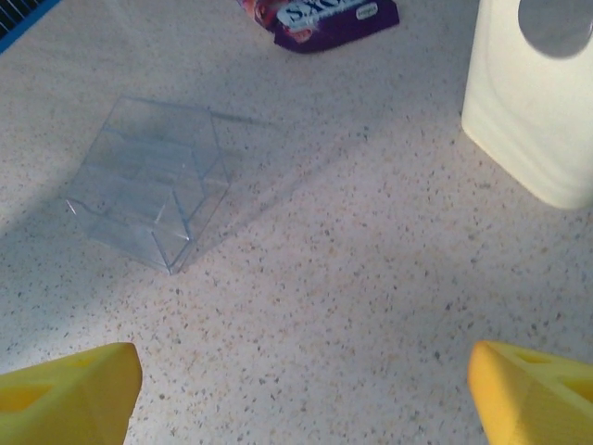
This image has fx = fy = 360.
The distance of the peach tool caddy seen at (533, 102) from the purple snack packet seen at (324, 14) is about 22.7 centimetres.
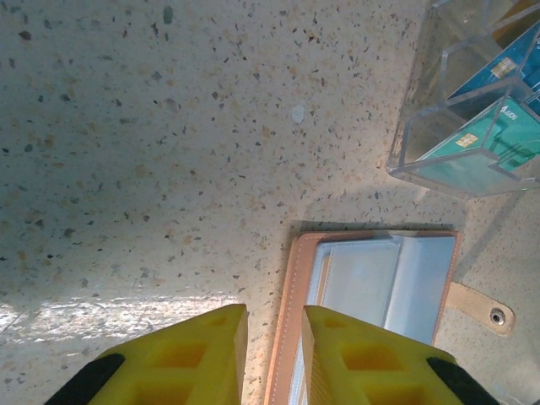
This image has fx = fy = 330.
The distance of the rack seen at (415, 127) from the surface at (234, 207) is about 11.3 centimetres.
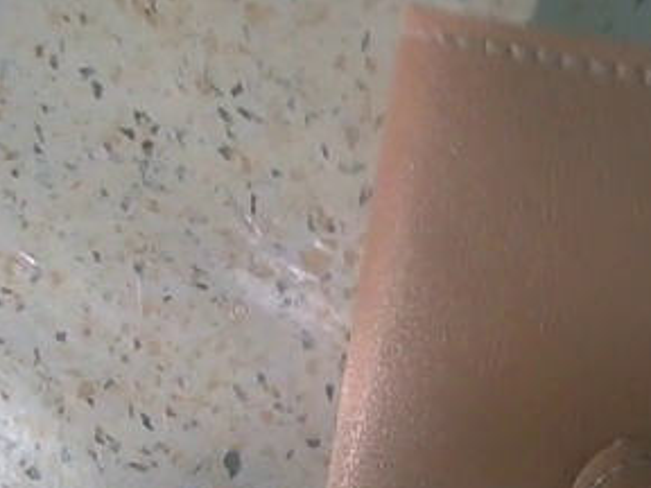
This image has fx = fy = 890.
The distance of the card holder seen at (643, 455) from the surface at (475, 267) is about 3.0 centimetres.
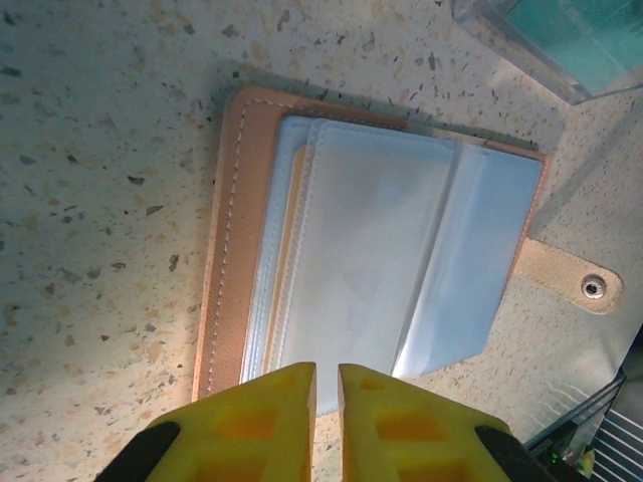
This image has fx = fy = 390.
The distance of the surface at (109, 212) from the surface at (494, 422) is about 8.3 centimetres.
